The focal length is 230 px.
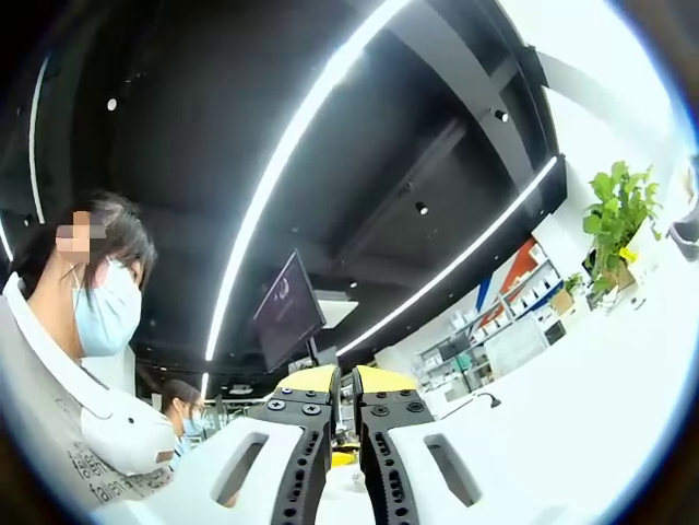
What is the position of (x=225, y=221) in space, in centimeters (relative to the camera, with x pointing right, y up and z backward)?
(-148.5, 50.7, -251.0)

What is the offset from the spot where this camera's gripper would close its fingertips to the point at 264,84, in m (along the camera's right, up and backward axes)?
(-0.773, 1.704, -1.433)

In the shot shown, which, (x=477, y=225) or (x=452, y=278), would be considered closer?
(x=477, y=225)

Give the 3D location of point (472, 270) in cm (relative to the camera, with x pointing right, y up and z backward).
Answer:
(276.8, -17.0, -457.1)

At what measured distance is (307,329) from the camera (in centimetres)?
83.9

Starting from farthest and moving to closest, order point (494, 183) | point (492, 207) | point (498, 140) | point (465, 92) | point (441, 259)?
point (441, 259)
point (492, 207)
point (494, 183)
point (498, 140)
point (465, 92)

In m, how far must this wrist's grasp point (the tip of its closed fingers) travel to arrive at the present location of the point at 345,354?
5.683

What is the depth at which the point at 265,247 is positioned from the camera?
295.9cm

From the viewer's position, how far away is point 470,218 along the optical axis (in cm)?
346.2

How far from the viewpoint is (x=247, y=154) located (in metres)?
2.048

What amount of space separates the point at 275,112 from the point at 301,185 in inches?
35.56

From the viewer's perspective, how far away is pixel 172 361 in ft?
14.517

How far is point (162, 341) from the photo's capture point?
379.1 centimetres

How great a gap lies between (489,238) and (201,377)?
25.478 ft

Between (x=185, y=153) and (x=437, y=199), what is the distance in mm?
3248

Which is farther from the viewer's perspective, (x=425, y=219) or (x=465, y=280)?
(x=465, y=280)

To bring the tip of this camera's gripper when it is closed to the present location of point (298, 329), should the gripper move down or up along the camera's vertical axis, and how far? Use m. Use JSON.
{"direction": "down", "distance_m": 0.211}

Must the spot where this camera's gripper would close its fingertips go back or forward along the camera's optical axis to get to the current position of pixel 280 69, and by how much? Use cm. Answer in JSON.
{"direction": "forward", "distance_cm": 135.6}

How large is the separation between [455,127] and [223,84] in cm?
258.0

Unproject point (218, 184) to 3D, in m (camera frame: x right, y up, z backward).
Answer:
(-1.420, 0.872, -2.168)

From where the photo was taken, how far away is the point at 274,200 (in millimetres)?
2523

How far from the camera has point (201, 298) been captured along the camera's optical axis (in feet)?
10.702

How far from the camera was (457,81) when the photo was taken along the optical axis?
158.3cm

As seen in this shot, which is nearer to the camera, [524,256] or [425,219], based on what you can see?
[425,219]

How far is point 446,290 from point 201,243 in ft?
15.719

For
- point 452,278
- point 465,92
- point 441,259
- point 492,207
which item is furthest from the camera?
point 452,278

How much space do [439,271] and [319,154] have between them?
9.541 feet
